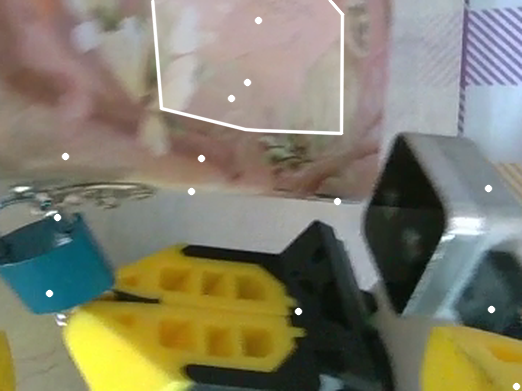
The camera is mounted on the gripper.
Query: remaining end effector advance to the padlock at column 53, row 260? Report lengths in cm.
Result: 4.6 centimeters or so.
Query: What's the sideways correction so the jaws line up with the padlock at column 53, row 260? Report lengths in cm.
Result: 4.0 centimeters to the left.
